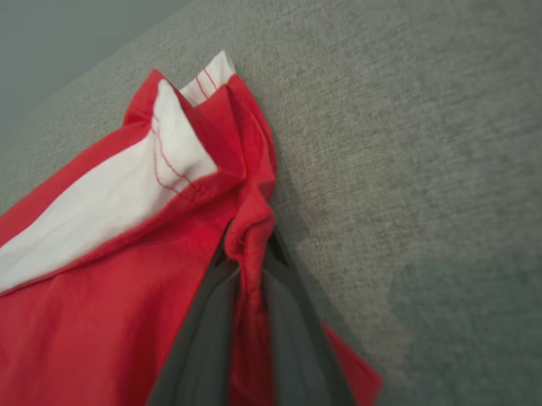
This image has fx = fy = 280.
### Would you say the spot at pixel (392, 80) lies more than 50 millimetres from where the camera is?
Yes.

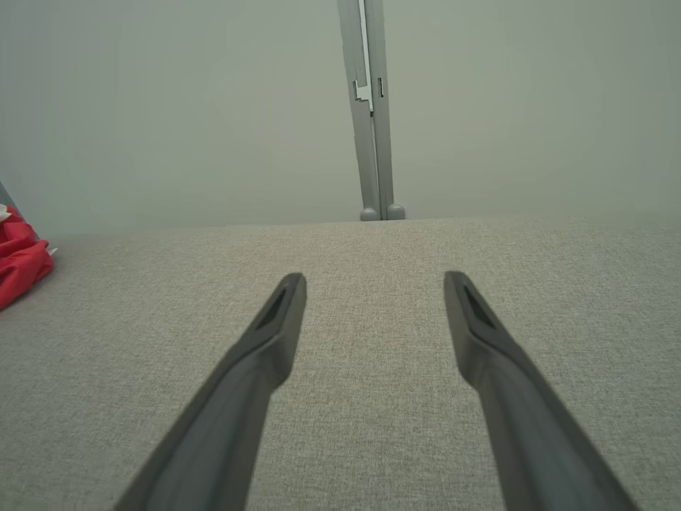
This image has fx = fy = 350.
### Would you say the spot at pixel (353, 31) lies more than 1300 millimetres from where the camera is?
No.

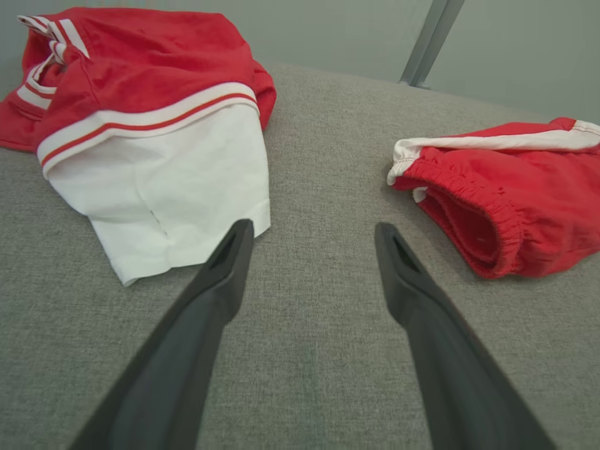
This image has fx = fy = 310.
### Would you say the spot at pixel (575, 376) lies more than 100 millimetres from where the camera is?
Yes.

